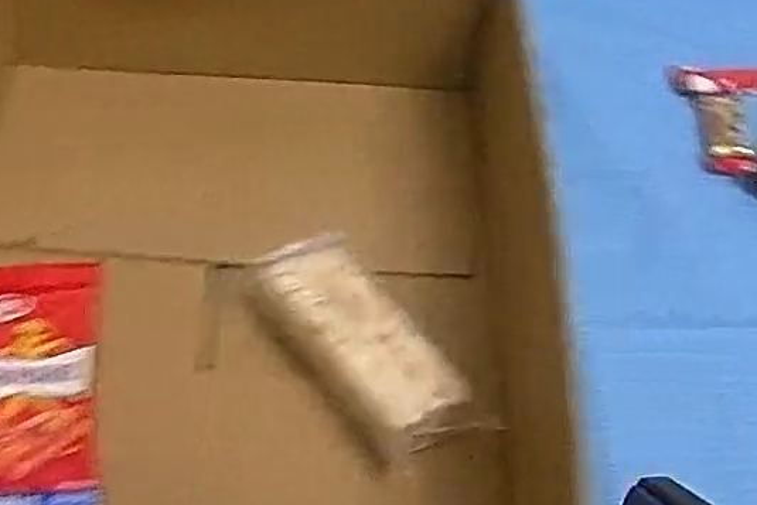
<question>To get the cardboard box at x=534, y=190 over to the red packet at x=30, y=402, would it have to go right or left in the image?</question>
<answer>left</answer>
<question>In the photo, is the pale wrapped bar at x=362, y=367 further right or further left than the red packet at x=30, y=402?</question>
<answer>right</answer>
<question>Vertically in the image, from the cardboard box at x=534, y=190 to the red packet at x=30, y=402: up or down?</question>
<answer>down</answer>
